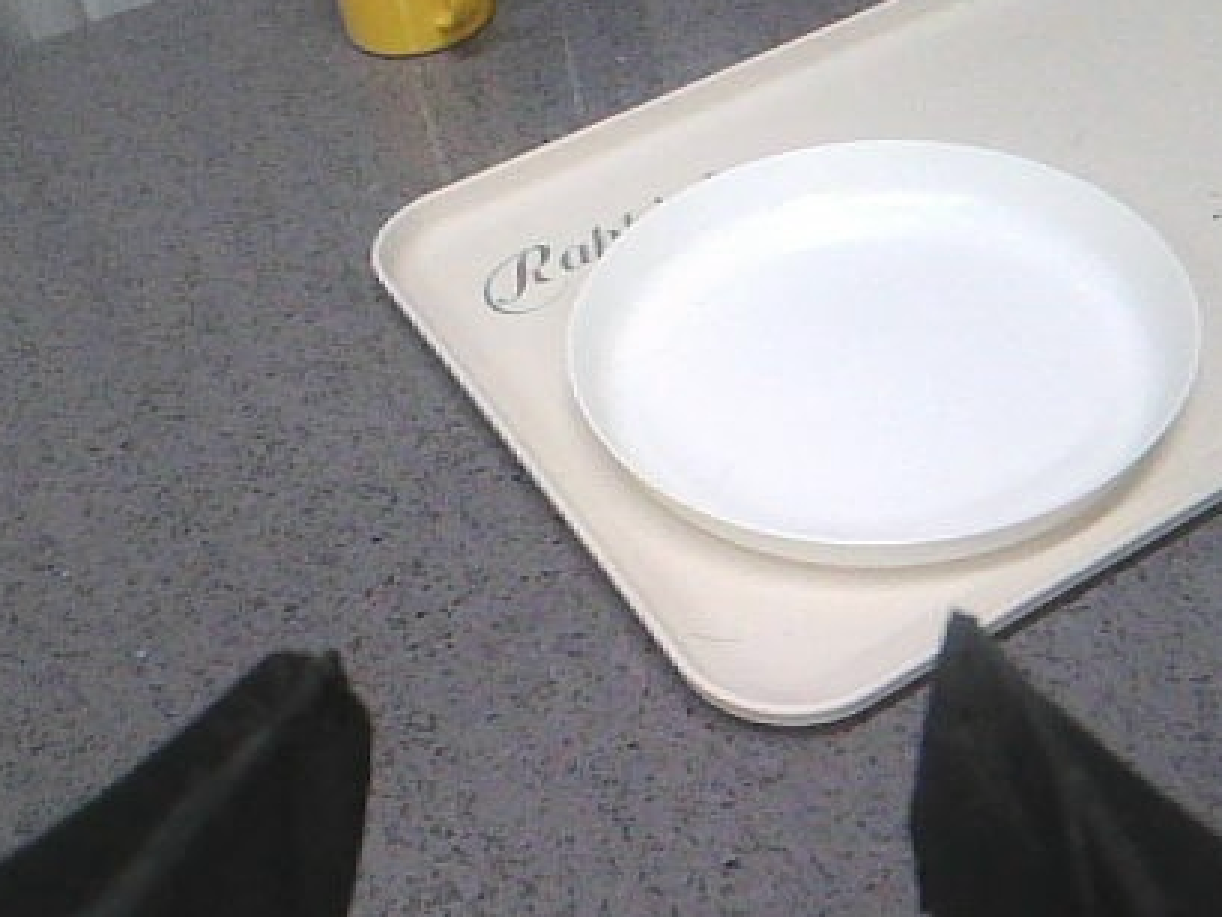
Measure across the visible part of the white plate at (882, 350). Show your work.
True size: about 18.1 cm
Edge pixels: (569, 352), (1196, 352)
Size in the image = 1196 - 569 = 627 px
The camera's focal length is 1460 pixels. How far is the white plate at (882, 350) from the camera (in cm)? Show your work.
Depth = focal length * true size / size in the image = 1460 * 18.1 / 627 = 42.1 cm
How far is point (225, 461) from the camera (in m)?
0.452
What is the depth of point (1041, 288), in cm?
45.6
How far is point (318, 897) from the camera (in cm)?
10.6
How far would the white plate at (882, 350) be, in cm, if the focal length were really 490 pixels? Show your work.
Depth = focal length * true size / size in the image = 490 * 18.1 / 627 = 14.1 cm
